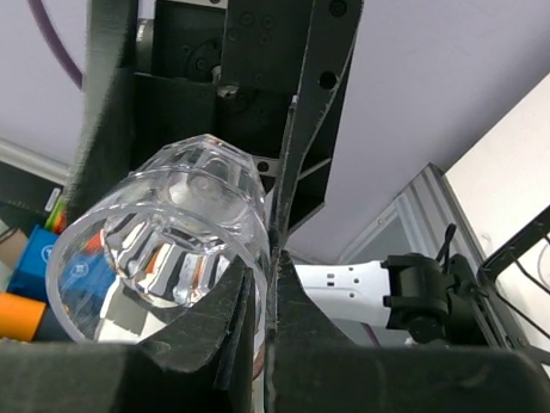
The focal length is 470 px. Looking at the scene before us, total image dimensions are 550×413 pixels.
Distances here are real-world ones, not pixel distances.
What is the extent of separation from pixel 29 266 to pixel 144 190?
2698mm

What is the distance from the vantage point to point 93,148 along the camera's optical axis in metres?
0.175

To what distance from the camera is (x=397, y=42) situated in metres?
0.655

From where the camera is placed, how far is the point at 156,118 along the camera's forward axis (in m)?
0.216

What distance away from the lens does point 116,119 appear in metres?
0.191

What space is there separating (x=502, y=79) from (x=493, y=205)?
7.94 inches

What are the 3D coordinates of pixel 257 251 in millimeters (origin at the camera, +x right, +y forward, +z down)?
(-5, 134, 13)

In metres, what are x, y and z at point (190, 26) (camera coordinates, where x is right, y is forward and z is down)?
(-0.040, 0.222, -0.085)

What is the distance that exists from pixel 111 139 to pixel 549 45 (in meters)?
0.696

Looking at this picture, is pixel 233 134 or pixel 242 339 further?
pixel 233 134

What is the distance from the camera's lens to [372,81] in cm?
69.4

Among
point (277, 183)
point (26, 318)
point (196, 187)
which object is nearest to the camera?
point (196, 187)

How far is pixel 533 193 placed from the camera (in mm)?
597

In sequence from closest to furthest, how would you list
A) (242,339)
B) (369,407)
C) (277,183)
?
1. (369,407)
2. (242,339)
3. (277,183)

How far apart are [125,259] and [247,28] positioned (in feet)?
0.388

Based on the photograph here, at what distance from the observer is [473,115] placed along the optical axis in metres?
0.738

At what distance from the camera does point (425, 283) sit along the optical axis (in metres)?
0.527

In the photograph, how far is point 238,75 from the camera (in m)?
0.216

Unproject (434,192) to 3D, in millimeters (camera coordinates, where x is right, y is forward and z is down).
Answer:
(259, 755, -22)

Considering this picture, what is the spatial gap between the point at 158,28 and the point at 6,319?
2.516m

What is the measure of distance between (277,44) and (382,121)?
55.8cm

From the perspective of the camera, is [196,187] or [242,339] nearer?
[242,339]

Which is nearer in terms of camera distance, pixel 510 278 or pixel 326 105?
pixel 326 105
